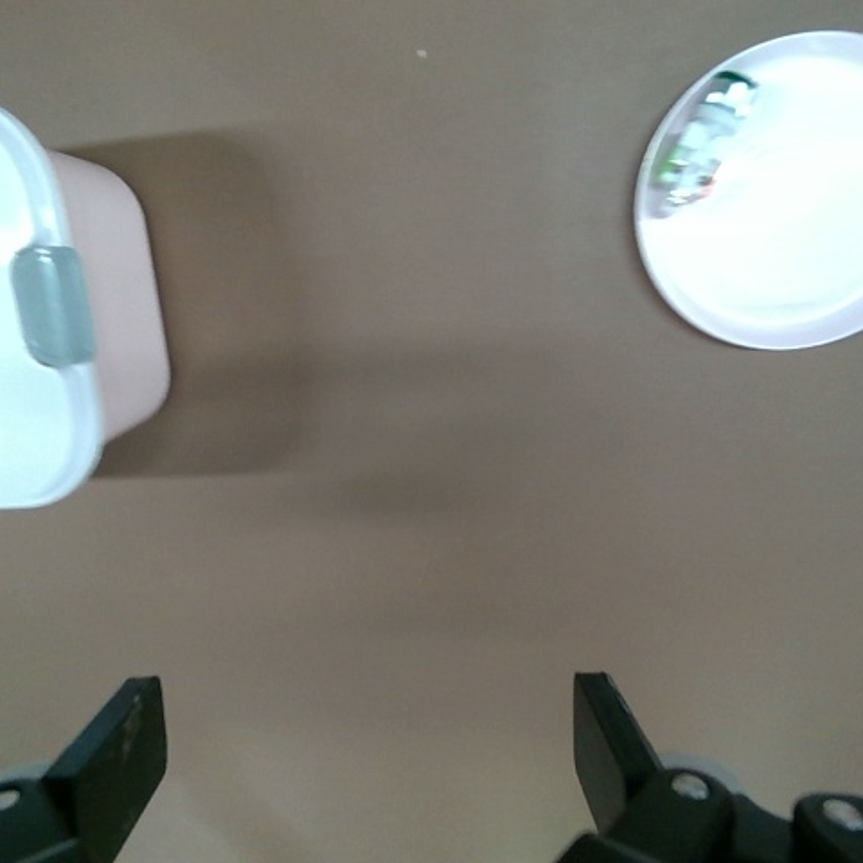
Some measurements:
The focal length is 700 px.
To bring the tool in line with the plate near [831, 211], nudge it right.
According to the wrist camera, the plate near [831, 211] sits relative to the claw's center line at 16.7 centimetres up.
